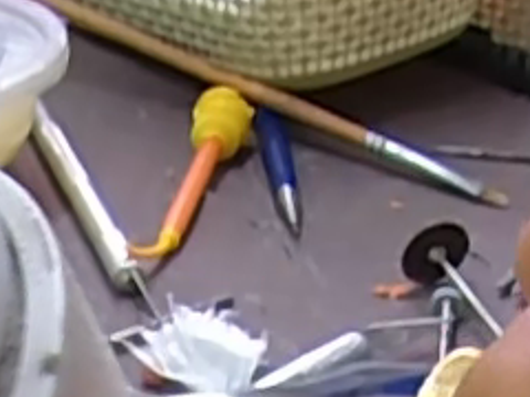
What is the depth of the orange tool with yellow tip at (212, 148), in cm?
33.3
